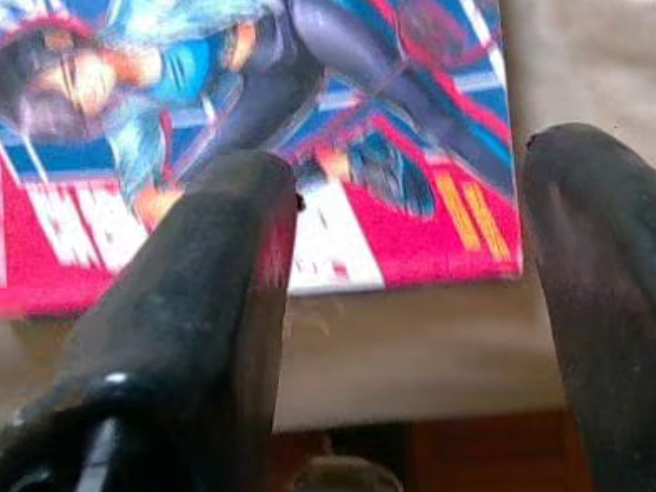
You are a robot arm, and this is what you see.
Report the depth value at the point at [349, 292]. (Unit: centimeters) ~26.4 cm
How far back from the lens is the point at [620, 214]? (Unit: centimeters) ~6.6 cm
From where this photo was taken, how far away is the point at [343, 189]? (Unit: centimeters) ~25.5 cm
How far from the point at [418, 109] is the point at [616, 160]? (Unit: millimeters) ~181 mm
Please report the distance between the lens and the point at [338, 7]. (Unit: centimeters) ~26.0 cm
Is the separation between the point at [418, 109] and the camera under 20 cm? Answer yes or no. no
